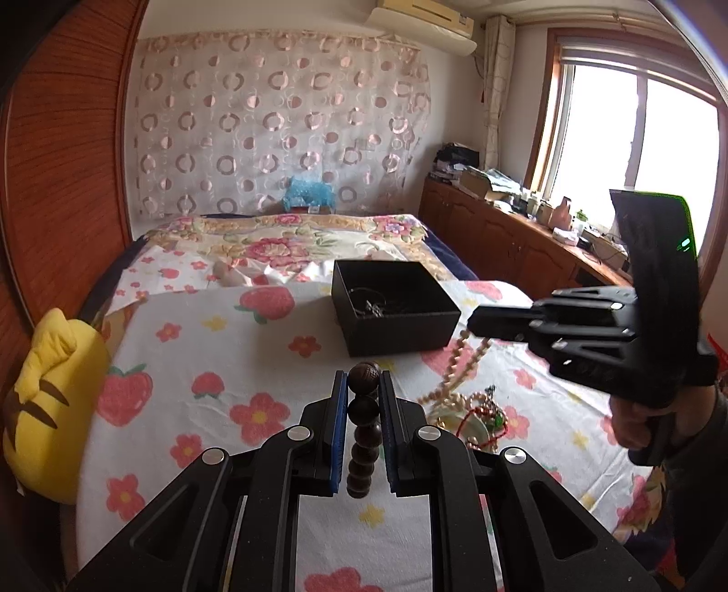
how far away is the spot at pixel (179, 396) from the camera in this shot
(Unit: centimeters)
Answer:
22.1 centimeters.
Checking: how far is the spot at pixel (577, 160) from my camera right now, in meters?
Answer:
1.333 meters.
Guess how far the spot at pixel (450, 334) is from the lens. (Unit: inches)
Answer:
12.8 inches.
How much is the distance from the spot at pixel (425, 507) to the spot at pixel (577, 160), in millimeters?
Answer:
2221 millimeters.
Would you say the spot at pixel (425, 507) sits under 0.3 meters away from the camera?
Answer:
Yep.
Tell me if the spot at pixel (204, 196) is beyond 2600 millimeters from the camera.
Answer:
Nope.
